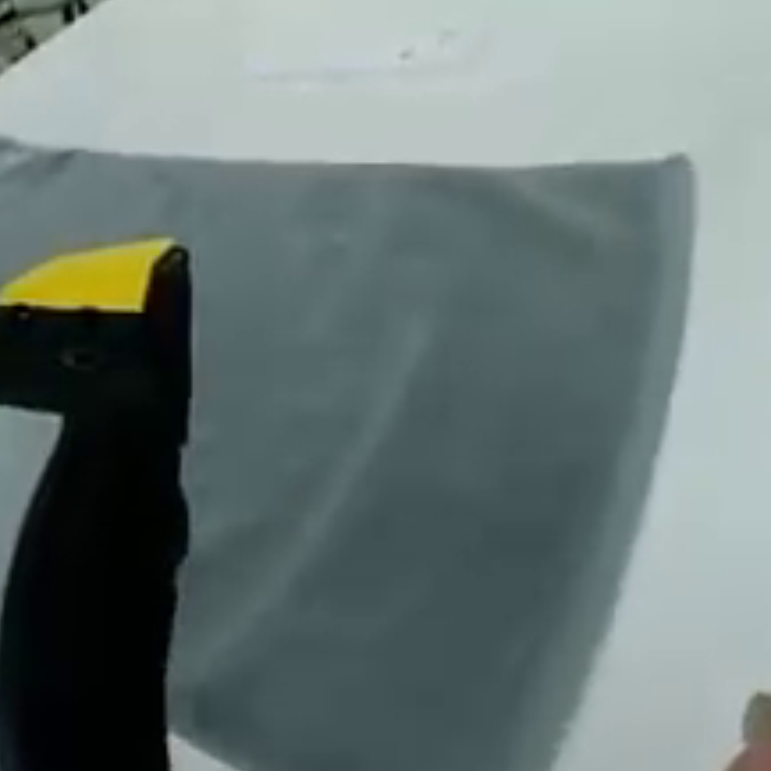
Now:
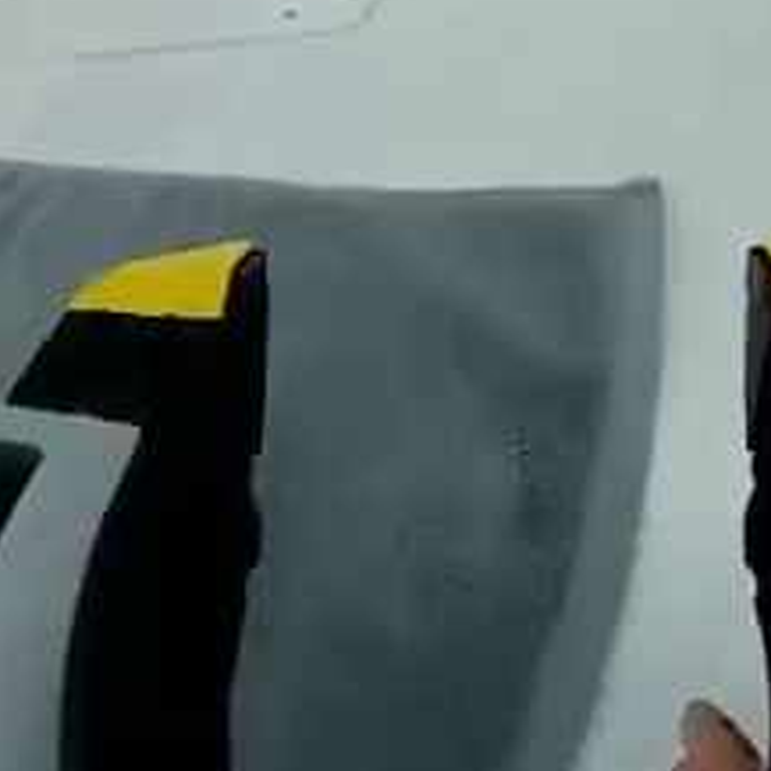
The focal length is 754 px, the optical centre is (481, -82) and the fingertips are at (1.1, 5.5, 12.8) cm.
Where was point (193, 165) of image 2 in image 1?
[334, 157]
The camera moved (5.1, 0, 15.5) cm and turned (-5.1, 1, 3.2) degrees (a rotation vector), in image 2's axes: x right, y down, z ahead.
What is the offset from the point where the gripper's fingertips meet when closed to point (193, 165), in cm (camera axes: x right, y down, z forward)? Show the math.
In image 1: (334, 157)
Lens distortion: too large to triangulate
Depth by eye: about 33.9 cm
Right of the camera: about -14.3 cm
Down from the camera: about 12.2 cm
From the fingertips = (right, down, depth) - fingertips = (-14.3, 12.2, 33.9) - (1.1, 5.5, 12.8) = (-15.4, 6.7, 21.1) cm
Between the fingers? no
